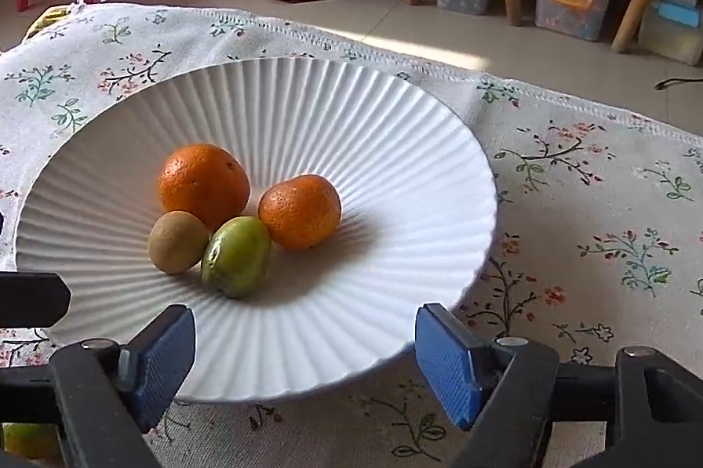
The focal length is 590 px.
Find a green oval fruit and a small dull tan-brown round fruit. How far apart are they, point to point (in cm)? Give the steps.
Green oval fruit: at (232, 268), depth: about 23.2 cm
Small dull tan-brown round fruit: at (176, 240), depth: about 23.8 cm
Offset in the image plane: about 2.7 cm
Depth offset = 23.8 - 23.2 = 0.6 cm
Total distance = sqrt(offset in the image plane^2 + depth offset^2) = sqrt(2.7^2 + 0.6^2) = 2.8 cm
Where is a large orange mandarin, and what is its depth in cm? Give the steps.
Location: (202, 179)
Opposite edges: (163, 166), (246, 204)
Span in pixels = sqrt((246 - 163)^2 + (204 - 166)^2) = 91 px
Actual span: about 4.1 cm
Depth = focal length * actual span / span in pixels = 590 * 4.1 / 91 = 26.6 cm
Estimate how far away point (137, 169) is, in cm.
28.7
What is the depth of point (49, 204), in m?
0.253
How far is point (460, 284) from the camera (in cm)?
19.7
